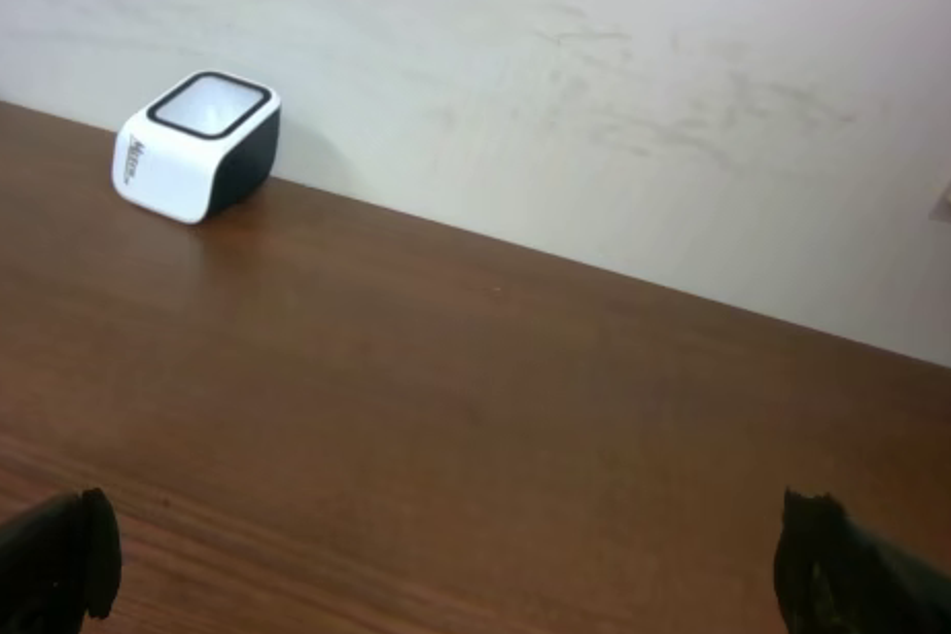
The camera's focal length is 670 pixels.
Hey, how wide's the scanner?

Roughly 12.5 cm.

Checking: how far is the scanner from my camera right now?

Estimated at 50.1 cm.

